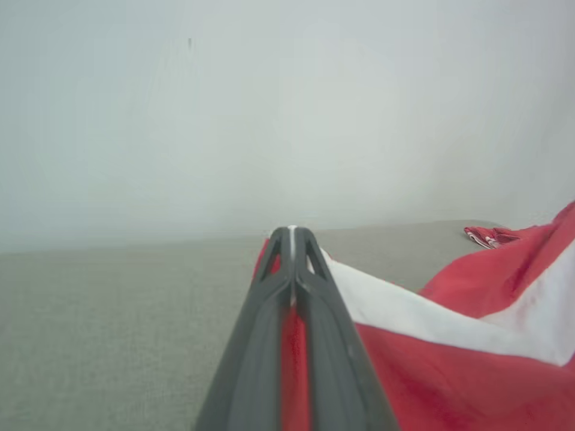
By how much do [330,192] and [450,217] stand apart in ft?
1.45

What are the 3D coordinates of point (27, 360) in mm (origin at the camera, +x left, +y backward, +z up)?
(191, -195, -106)

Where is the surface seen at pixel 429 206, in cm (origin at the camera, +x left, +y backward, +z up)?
(-39.4, -81.5, 2.6)

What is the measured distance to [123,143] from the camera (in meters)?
0.46

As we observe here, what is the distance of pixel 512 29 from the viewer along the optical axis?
2.143 ft

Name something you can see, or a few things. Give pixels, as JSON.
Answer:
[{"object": "garment", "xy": [466, 360]}]

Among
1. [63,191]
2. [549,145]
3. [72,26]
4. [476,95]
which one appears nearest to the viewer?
[72,26]

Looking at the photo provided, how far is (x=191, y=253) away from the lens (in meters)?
0.34

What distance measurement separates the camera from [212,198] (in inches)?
22.16

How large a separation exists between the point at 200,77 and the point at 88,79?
161 millimetres

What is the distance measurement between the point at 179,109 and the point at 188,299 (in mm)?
333

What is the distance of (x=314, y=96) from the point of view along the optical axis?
552 mm

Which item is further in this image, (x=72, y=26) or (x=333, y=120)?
(x=333, y=120)

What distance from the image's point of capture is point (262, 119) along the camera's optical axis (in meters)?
0.53

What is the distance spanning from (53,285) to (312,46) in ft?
1.68

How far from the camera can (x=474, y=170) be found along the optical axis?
823mm

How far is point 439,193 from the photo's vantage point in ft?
2.65

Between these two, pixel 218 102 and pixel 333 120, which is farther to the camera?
pixel 333 120
